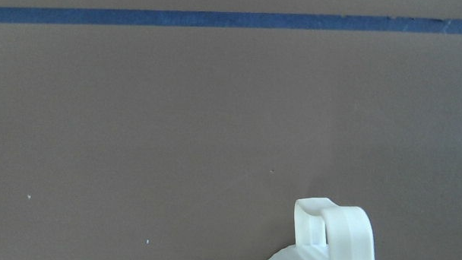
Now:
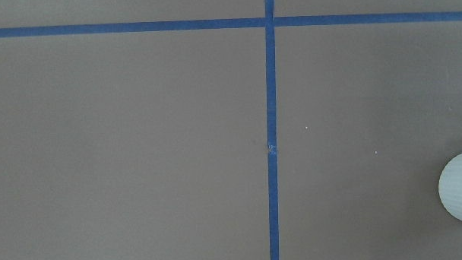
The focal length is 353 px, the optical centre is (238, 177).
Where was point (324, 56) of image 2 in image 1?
[63, 77]
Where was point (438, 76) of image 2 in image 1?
[254, 118]
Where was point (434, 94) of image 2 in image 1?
[246, 148]
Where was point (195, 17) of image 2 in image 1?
out of view
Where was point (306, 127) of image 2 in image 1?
[29, 196]
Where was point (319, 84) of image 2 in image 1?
[53, 123]
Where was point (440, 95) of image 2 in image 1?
[256, 149]
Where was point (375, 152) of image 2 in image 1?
[148, 241]
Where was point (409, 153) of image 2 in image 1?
[203, 245]
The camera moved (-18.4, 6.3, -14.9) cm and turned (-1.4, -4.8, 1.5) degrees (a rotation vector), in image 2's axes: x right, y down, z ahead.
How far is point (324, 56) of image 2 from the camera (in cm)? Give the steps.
Same point in image 1: (63, 77)
Lens distortion: small
Corrected for the turn = (63, 77) rotated by (1.4, 4.8, -1.5) degrees = (95, 76)
Disparity in x = 95 − 324 = -229 px
Pixels from centre = 95 − 238 = -143 px
Depth = (focal length × move right − pixels from centre × move ahead) ÷ disparity = (353 × (-18.4) − (-143) × (-14.9)) ÷ (-229) = (-6495.2 − 2130.7) ÷ (-229) = -8625.9 ÷ (-229) = 37.7 cm
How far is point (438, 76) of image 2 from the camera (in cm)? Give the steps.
Same point in image 1: (254, 118)
Lens distortion: small
Corrected for the turn = (254, 118) rotated by (1.4, 4.8, -1.5) degrees = (282, 108)
Disparity in x = 282 − 438 = -156 px
Pixels from centre = 282 − 238 = 44 px
Depth = (focal length × move right − pixels from centre × move ahead) ÷ disparity = (353 × (-18.4) − 44 × (-14.9)) ÷ (-156) = (-6495.2 − (-655.6)) ÷ (-156) = -5839.6 ÷ (-156) = 37.4 cm
